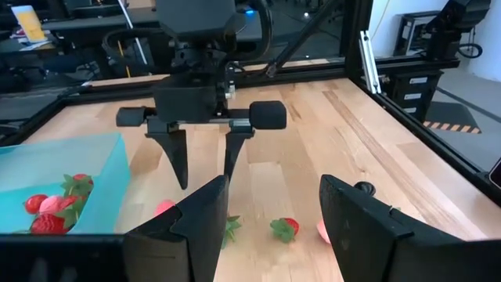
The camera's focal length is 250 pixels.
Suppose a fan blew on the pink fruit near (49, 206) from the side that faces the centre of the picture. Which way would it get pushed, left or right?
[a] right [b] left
b
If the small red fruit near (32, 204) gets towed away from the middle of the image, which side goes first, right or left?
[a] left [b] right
a
